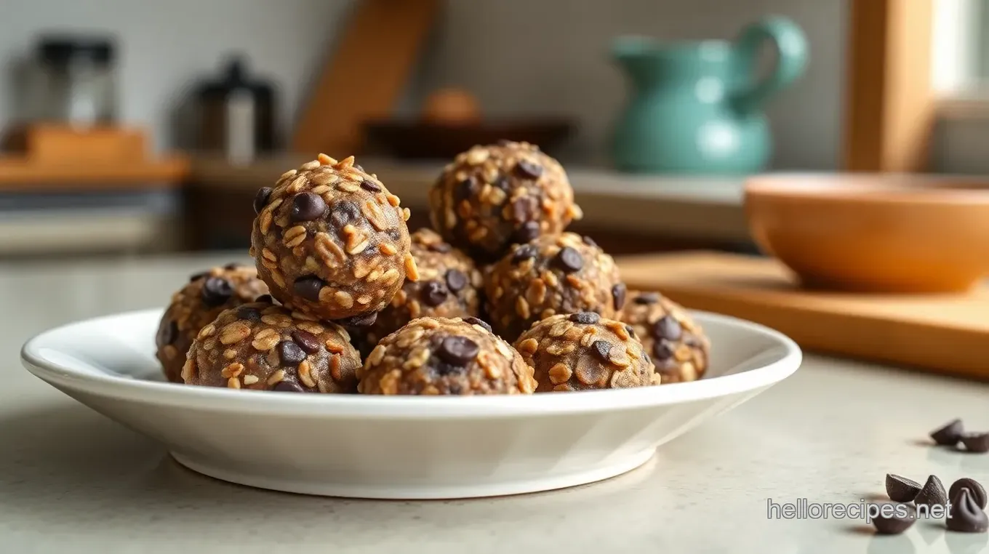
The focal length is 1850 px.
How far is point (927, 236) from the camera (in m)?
0.62
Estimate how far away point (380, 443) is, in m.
0.48
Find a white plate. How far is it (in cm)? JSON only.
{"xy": [401, 422], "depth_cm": 47.3}
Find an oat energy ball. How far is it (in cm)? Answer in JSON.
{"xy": [271, 353], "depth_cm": 49.8}
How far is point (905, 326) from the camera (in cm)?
58.6
